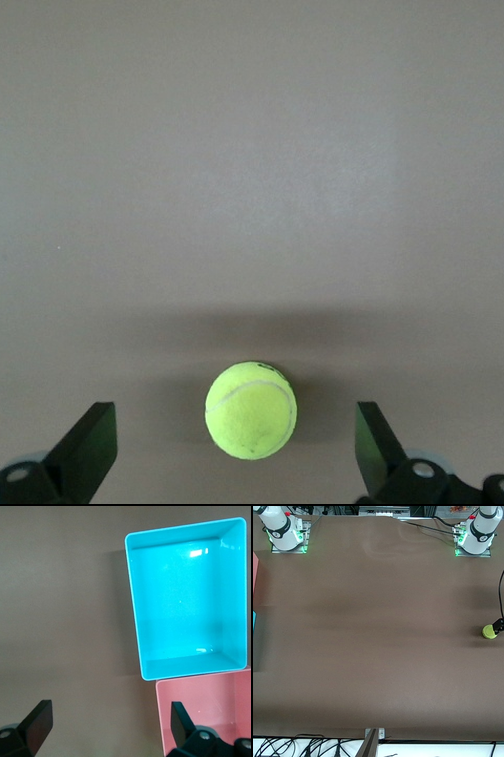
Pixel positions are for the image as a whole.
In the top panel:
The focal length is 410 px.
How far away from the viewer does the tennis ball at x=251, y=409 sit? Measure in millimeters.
271 mm

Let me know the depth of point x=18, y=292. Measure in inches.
13.1 in

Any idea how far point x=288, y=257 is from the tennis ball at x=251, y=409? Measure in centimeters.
11.5 cm

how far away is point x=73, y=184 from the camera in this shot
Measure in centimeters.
32.8 cm

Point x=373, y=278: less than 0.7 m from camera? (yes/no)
yes

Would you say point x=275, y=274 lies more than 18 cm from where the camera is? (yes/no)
yes

